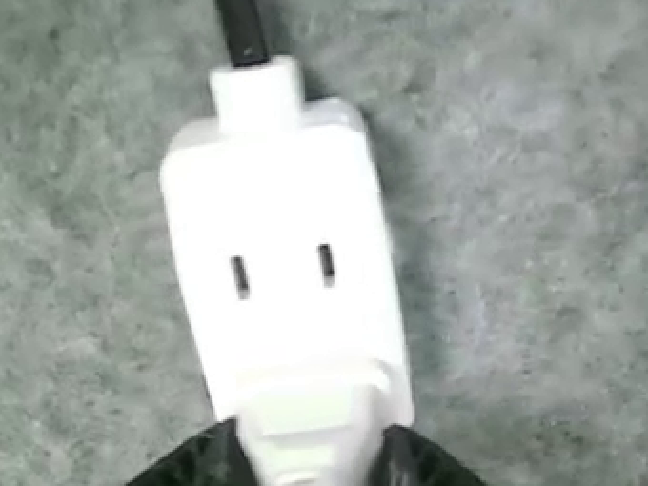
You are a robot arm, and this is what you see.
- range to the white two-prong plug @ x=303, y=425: 5 inches.
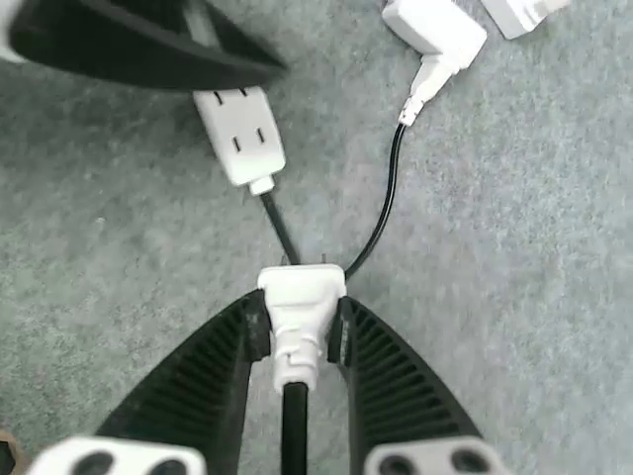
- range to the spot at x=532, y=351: 12 inches.
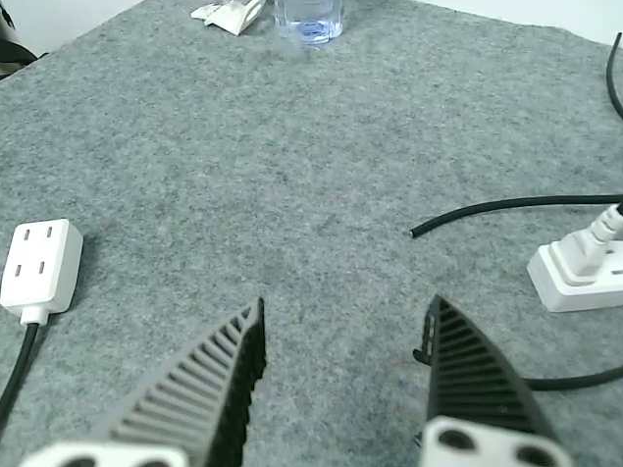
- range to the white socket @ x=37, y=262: 9 inches.
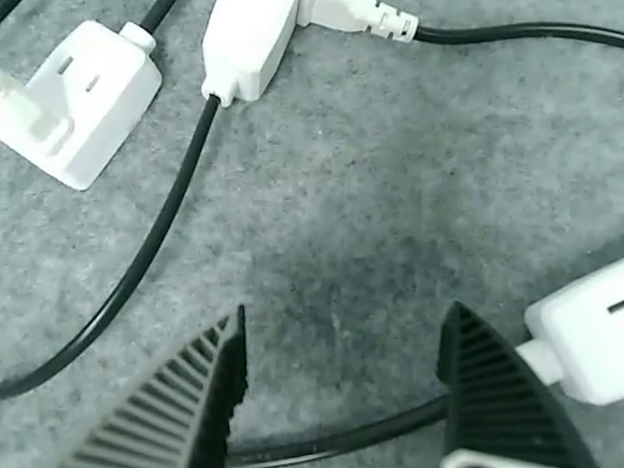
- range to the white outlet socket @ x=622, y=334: 5 inches.
